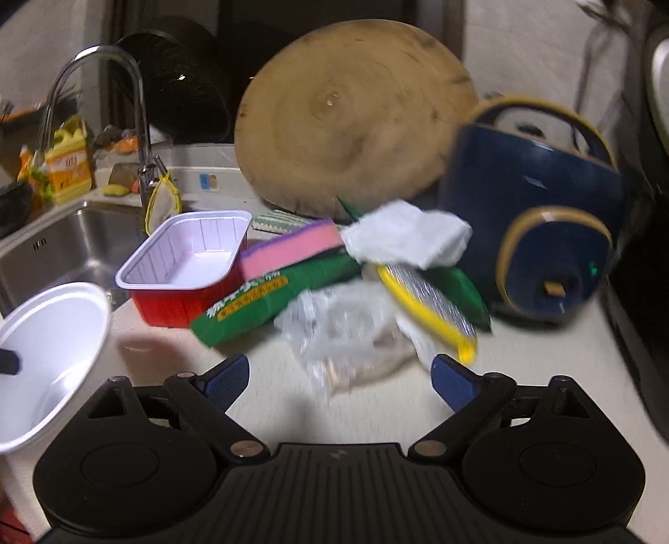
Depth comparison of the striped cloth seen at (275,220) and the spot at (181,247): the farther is the striped cloth seen at (275,220).
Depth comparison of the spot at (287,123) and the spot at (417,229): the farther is the spot at (287,123).
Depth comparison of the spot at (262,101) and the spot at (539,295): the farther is the spot at (262,101).
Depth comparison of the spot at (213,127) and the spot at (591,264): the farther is the spot at (213,127).
